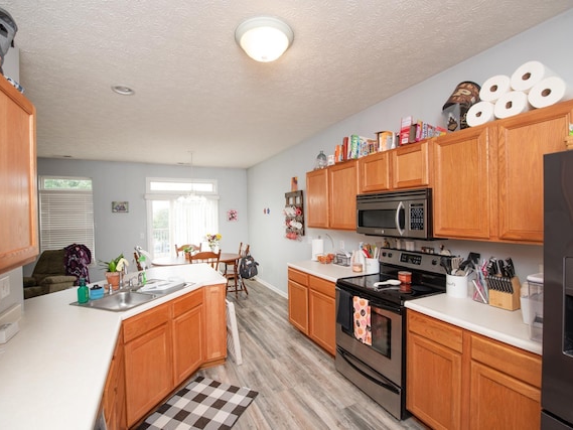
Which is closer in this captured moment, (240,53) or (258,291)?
(240,53)

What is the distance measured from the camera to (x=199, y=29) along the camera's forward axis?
1.75 metres

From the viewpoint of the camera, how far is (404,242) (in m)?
2.66

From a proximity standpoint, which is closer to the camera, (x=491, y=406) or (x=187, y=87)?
(x=491, y=406)

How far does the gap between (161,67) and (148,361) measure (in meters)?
2.22

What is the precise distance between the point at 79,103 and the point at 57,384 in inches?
109

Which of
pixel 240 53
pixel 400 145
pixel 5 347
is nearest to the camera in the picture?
pixel 5 347

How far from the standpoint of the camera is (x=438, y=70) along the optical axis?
2377mm

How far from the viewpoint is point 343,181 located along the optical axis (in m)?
3.09

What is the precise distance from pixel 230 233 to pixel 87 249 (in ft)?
9.35

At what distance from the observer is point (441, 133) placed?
6.99 feet

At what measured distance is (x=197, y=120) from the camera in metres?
3.37

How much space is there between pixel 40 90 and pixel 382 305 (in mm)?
3478

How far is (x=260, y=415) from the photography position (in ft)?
6.94

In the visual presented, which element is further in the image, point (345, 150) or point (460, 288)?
point (345, 150)

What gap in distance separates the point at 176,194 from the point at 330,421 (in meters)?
5.36

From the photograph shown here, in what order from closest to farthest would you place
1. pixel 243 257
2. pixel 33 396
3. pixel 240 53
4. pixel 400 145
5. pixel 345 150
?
1. pixel 33 396
2. pixel 240 53
3. pixel 400 145
4. pixel 345 150
5. pixel 243 257

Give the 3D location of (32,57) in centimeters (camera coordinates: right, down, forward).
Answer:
(-185, -114, 199)

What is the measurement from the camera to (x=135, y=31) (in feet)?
5.74

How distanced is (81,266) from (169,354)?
3463 mm

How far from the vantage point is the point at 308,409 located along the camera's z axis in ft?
7.18

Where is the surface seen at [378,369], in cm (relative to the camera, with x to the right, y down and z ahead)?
(70, 119, 219)

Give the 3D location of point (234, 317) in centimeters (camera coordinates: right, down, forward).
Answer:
(-54, 105, 285)
